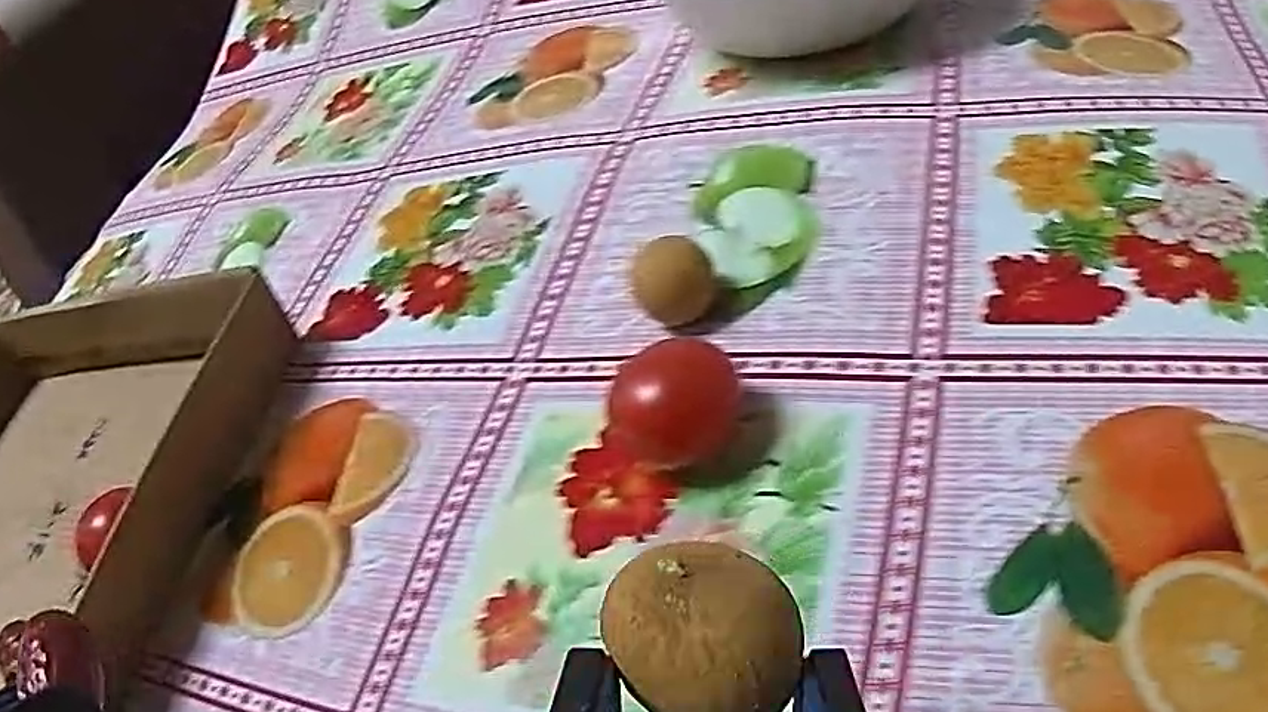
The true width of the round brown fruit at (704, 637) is 2.8 centimeters.
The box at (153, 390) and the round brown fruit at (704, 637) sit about 31.7 centimeters from each other.
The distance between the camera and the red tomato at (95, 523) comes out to 24.4 centimeters.
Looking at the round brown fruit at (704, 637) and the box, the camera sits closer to the round brown fruit.
